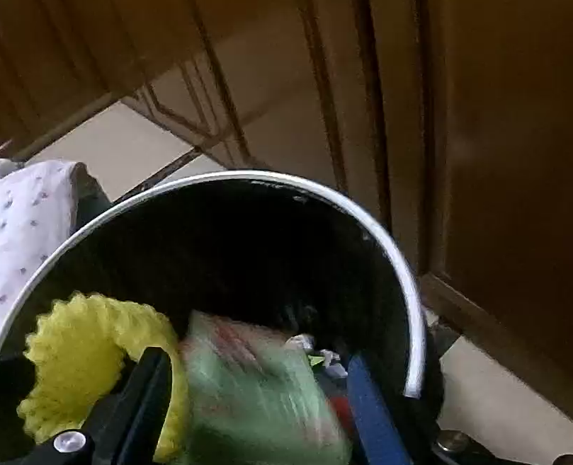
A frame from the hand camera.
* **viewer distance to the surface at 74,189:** 13.7 inches
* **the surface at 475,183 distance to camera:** 17.3 inches
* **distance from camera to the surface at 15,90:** 50.7 inches
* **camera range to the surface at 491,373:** 23.7 inches
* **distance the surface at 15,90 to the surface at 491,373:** 64.2 inches
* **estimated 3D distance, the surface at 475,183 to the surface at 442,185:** 2.1 inches
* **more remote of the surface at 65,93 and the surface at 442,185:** the surface at 65,93
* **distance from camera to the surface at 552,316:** 17.4 inches
